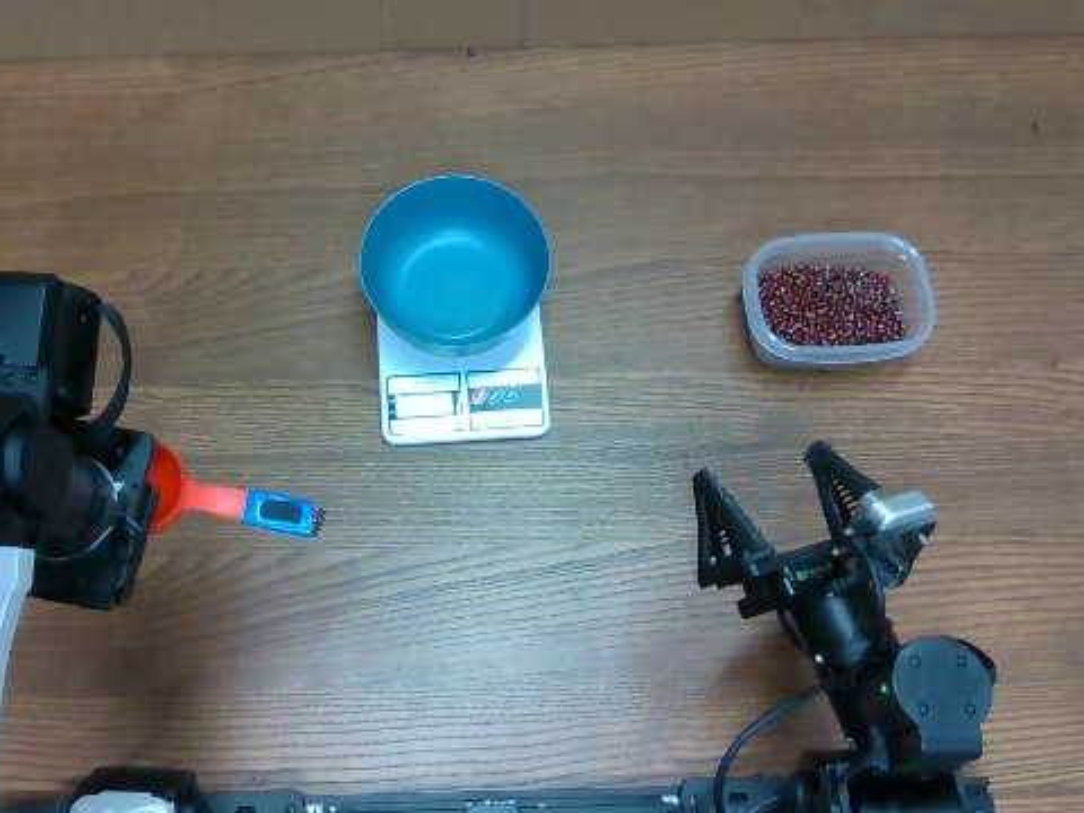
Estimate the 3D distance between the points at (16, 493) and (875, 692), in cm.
49.4
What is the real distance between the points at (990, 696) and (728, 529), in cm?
17.9
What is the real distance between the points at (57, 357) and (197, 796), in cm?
35.9
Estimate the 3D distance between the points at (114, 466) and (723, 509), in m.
0.397
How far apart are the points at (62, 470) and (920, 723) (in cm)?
47.9
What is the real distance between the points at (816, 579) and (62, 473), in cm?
47.7
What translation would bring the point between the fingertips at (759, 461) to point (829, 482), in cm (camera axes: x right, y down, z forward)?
5.6, 1.6, 1.3
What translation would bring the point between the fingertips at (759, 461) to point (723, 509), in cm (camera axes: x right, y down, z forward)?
-3.9, 3.0, -4.5
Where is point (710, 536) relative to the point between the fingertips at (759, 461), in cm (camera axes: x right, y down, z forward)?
-4.2, 5.1, -2.1
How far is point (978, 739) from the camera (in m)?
0.576
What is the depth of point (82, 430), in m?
0.588
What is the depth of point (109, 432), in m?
0.588
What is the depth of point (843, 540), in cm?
75.6
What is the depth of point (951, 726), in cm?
57.9
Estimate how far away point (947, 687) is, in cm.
58.7
